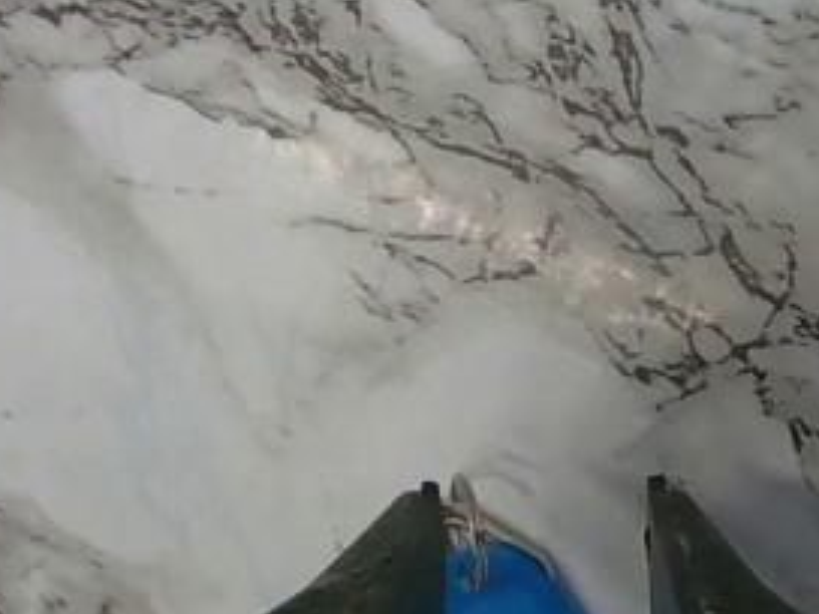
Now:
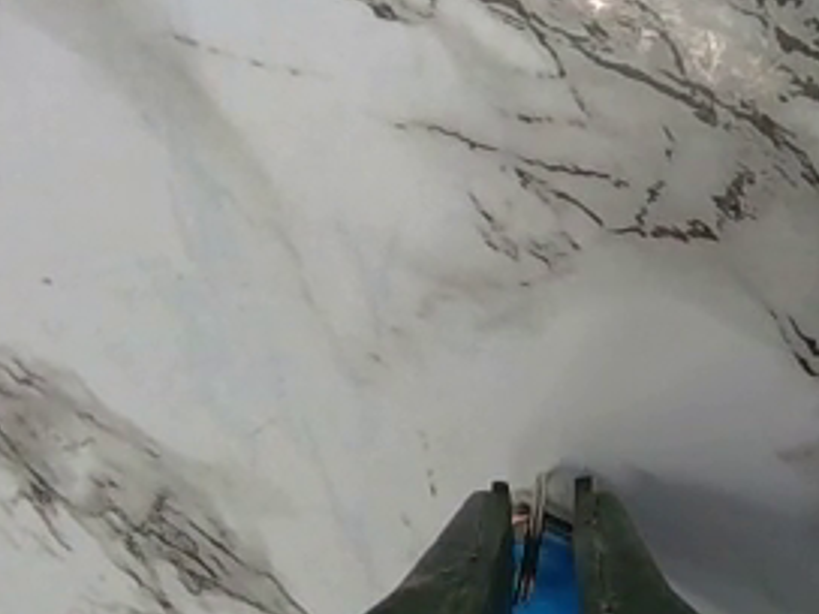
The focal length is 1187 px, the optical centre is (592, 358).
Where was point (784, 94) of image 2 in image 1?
[575, 148]
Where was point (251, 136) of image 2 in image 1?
[177, 253]
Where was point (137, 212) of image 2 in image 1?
[84, 336]
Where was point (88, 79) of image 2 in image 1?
[45, 227]
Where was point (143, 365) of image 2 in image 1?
[89, 478]
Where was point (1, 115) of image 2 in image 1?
out of view
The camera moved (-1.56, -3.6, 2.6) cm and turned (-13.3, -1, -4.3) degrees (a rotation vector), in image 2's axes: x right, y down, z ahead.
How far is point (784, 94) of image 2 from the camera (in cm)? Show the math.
Same point in image 1: (575, 148)
Lens distortion: small
Corrected for the turn = (575, 148) rotated by (13.3, 1, 4.3) degrees = (623, -154)
Disparity in y = -154 - 94 = -248 px
Pixels from centre = -154 - 358 = -512 px
Depth = (focal length * move down - pixels from centre * move ahead) / disparity = (1187 * (-3.6) - (-512) * 2.6) / (-248) = (-4273.2 - (-1331.2)) / (-248) = -2942 / (-248) = 11.9 cm
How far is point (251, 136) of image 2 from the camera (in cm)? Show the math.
Same point in image 1: (177, 253)
Lens distortion: small
Corrected for the turn = (177, 253) rotated by (13.3, 1, 4.3) degrees = (199, -66)
Disparity in y = -66 - 136 = -202 px
Pixels from centre = -66 - 358 = -424 px
Depth = (focal length * move down - pixels from centre * move ahead) / disparity = (1187 * (-3.6) - (-424) * 2.6) / (-202) = (-4273.2 - (-1102.4)) / (-202) = -3170.8 / (-202) = 15.7 cm
